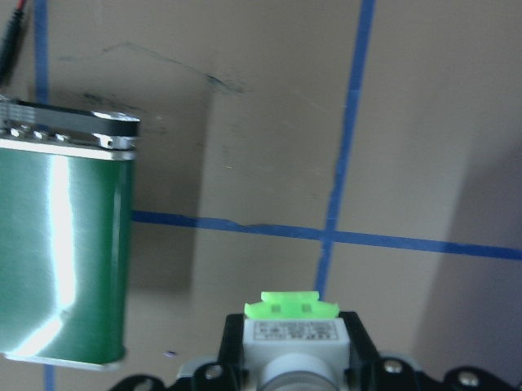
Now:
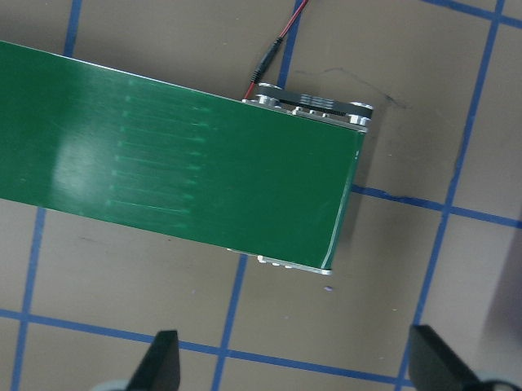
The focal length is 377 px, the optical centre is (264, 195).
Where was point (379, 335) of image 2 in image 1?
out of view
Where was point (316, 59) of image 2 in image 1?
[87, 33]
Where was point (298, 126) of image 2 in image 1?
[14, 159]
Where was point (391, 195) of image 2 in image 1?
[240, 224]
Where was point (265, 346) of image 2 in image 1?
out of view
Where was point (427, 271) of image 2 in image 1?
hidden
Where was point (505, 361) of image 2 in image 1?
out of view
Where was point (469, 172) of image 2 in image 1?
[357, 179]
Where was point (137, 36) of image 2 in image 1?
out of view
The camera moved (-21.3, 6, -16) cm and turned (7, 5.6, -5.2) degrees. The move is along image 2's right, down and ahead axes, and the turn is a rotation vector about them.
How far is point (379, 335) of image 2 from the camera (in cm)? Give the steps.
Same point in image 1: out of view, so can't triangulate
Depth ≈ 49.3 cm
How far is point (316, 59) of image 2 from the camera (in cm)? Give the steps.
Same point in image 1: (87, 33)
Lens distortion: small
Corrected for the turn = (87, 33) rotated by (-7, -5.6, 5.2) degrees = (63, 62)
Parallax in x = 63 − 316 = -253 px
Pixels from centre = 63 − 264 = -201 px
Depth = (focal length × move right − pixels from centre × move ahead) / parallax = (377 × (-21.3) − (-201) × (-16)) / (-253) = (-8030.1 − 3216) / (-253) = -11246.1 / (-253) = 44.5 cm
